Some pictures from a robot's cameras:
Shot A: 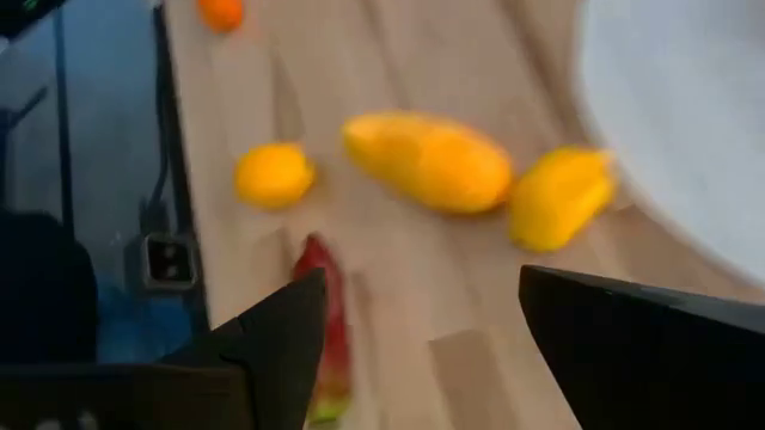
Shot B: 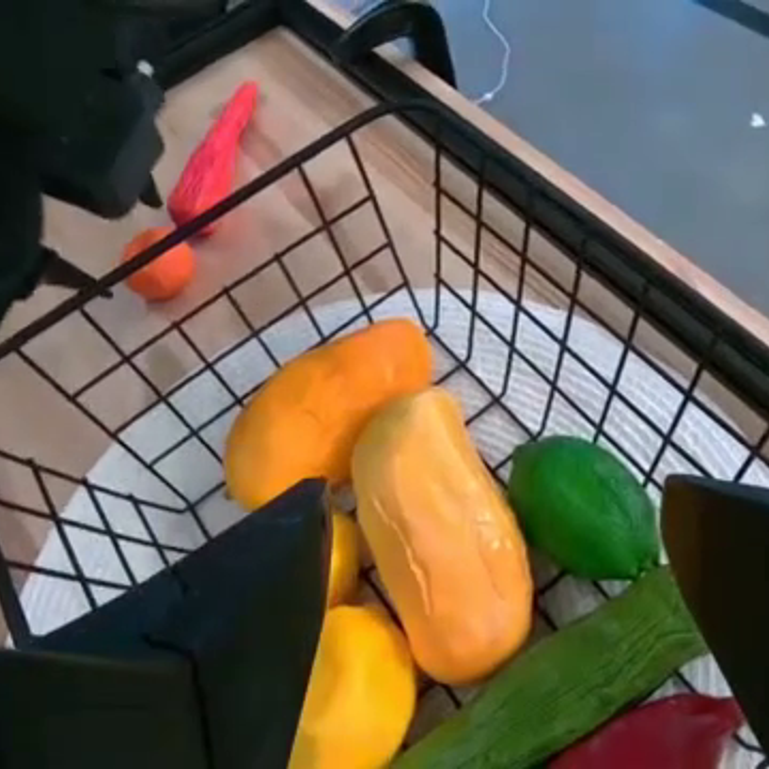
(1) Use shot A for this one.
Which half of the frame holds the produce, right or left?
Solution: right
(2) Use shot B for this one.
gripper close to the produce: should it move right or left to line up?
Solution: right
